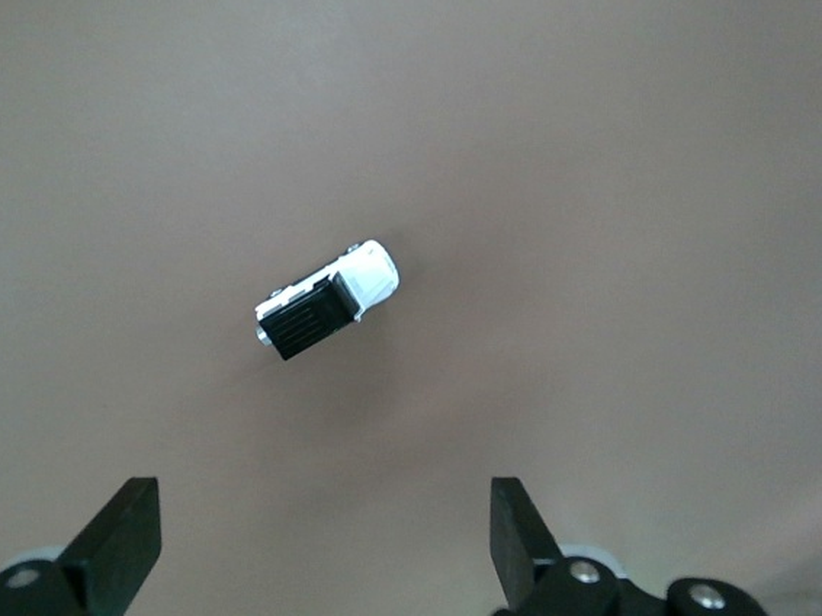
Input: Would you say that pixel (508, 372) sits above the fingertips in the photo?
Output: Yes
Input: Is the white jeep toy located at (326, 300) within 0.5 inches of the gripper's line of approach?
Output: No
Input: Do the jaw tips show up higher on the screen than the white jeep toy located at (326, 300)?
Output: No
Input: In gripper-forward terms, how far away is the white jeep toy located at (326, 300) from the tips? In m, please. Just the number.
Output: 0.299
